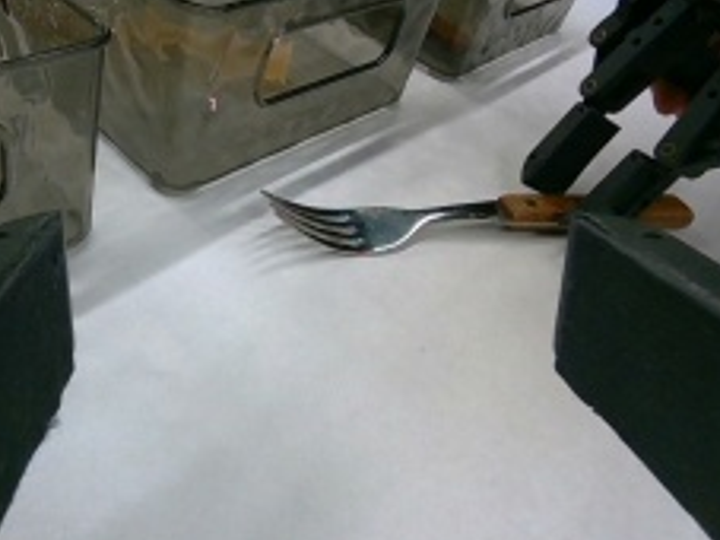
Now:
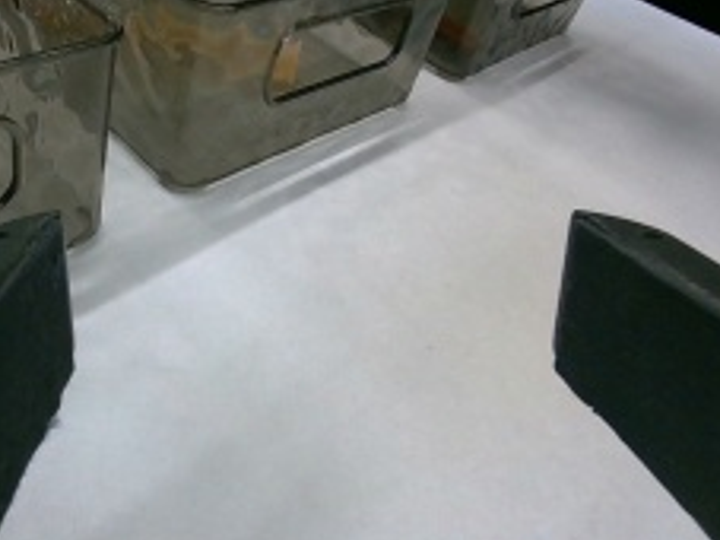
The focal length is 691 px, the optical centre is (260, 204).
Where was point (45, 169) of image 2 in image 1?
[35, 173]
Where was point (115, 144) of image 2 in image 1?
[105, 147]
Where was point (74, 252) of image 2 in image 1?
[70, 253]
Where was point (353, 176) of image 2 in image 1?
[346, 176]
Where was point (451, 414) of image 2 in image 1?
[445, 415]
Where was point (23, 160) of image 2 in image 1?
[12, 164]
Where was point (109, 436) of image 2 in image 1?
[100, 441]
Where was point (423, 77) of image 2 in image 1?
[415, 77]
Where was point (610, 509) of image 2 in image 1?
[604, 509]
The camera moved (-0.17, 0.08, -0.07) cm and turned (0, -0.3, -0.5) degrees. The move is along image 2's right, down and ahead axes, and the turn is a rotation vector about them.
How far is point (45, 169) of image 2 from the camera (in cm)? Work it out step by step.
Match in image 1: (35, 173)
Lens distortion: small
With the camera's turn undone = (35, 173) rotated by (0, 0.3, 0.5) degrees = (39, 171)
Disparity in x = 39 - 45 = -6 px, too small to triangulate
Depth ~ 19.5 cm
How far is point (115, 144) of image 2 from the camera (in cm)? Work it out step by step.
Match in image 1: (105, 147)
Lens distortion: small
With the camera's turn undone = (105, 147) rotated by (0, 0.3, 0.5) degrees = (109, 146)
Disparity in x = 109 - 115 = -6 px, too small to triangulate
Depth ~ 27.3 cm
